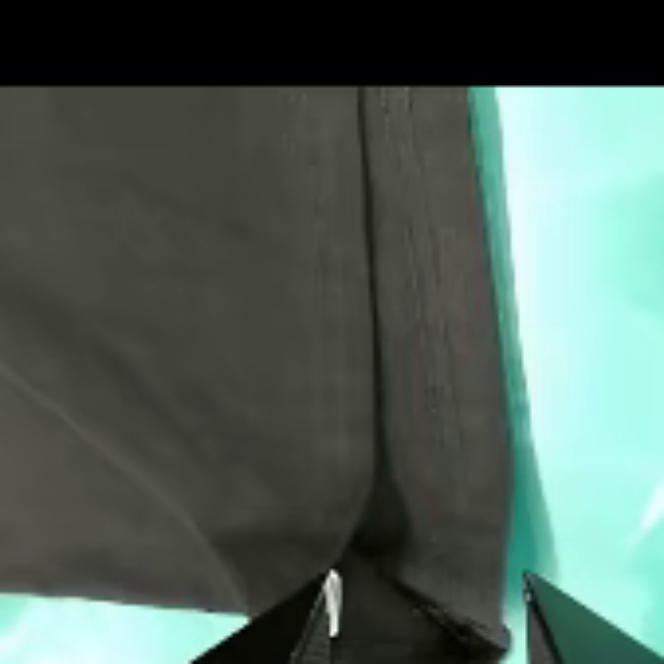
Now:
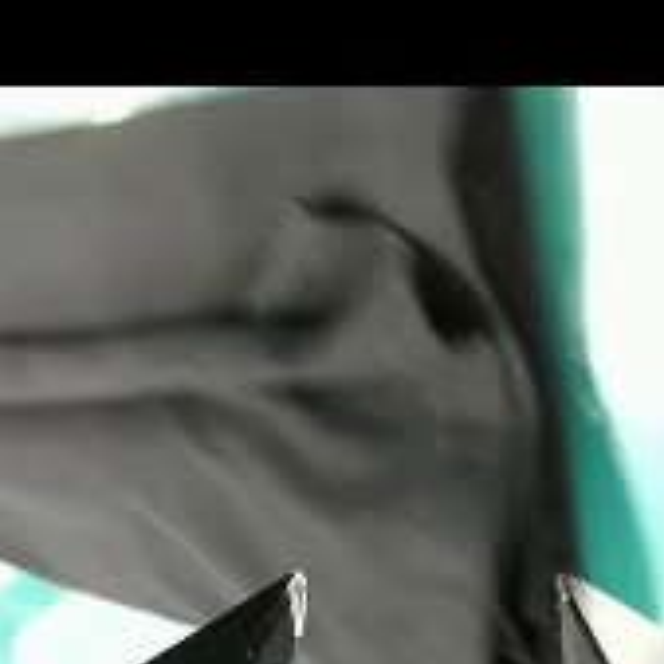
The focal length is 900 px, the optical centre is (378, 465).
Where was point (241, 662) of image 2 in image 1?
on the gripper
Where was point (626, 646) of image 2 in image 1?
on the gripper
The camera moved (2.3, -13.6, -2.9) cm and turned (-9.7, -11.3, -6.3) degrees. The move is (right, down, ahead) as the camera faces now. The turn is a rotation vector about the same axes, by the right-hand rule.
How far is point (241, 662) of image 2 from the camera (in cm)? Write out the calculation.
In image 1: it moves with the camera, so can't triangulate
Estimated depth ≈ 12.9 cm
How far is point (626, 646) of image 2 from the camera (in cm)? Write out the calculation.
In image 1: it moves with the camera, so can't triangulate
Estimated depth ≈ 14.0 cm
